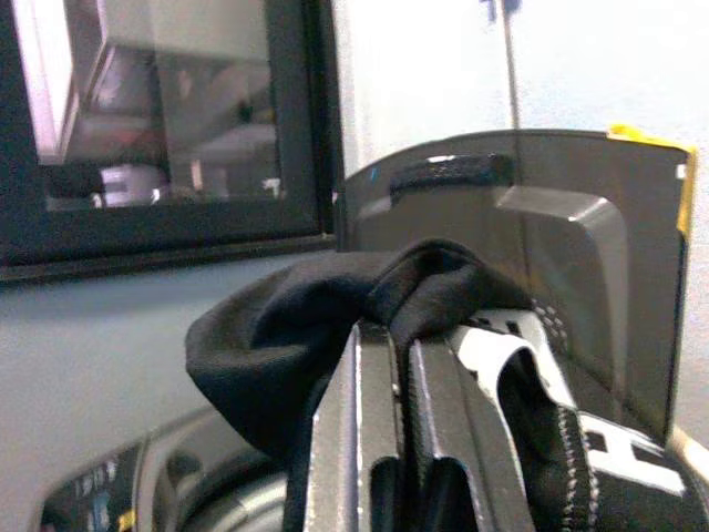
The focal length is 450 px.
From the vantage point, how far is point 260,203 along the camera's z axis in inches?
32.13

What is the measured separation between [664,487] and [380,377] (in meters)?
0.084

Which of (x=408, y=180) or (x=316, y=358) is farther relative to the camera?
(x=408, y=180)

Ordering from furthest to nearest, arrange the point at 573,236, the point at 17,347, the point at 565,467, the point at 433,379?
the point at 17,347, the point at 573,236, the point at 565,467, the point at 433,379

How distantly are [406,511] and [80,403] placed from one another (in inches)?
27.24

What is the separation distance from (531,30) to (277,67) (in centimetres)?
46.2

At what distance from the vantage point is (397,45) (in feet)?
2.373

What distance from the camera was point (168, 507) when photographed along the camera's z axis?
471mm

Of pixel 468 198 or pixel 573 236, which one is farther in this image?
pixel 468 198

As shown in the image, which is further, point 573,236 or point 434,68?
point 434,68

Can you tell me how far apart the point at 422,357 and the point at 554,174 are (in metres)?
0.328

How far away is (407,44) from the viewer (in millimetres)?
705

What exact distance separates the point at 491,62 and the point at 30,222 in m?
0.643

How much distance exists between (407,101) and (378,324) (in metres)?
0.685

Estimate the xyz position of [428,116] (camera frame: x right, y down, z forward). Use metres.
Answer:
(0.113, -0.222, 0.692)

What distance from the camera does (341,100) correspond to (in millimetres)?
846

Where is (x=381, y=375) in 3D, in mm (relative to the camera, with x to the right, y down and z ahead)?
(5, 20, 78)

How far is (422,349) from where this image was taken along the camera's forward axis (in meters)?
0.083

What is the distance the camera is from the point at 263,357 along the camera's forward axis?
121 millimetres

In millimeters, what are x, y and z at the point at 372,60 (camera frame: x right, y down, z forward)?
(31, -346, 774)

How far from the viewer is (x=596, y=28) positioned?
18.52 inches

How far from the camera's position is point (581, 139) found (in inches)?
13.33

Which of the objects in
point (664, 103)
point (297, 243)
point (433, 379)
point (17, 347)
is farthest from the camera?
point (297, 243)
